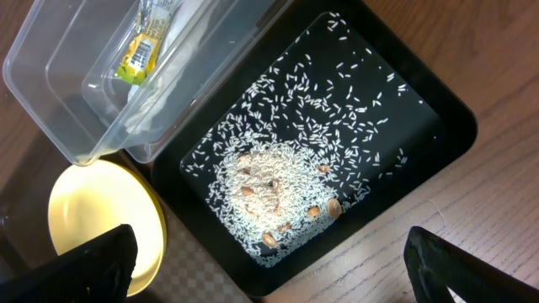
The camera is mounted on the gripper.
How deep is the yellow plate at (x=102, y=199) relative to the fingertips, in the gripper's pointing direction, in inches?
9.2 inches
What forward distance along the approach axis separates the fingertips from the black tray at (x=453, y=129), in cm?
15.8 centimetres
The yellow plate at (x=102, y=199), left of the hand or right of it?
Left
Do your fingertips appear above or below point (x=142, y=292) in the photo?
Above
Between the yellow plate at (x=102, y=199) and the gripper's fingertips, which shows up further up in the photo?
The yellow plate at (x=102, y=199)
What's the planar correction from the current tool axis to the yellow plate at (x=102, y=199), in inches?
Left: 8.8 inches; down: 5.6 inches
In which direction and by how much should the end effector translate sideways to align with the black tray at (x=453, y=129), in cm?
Right: 16.6 centimetres
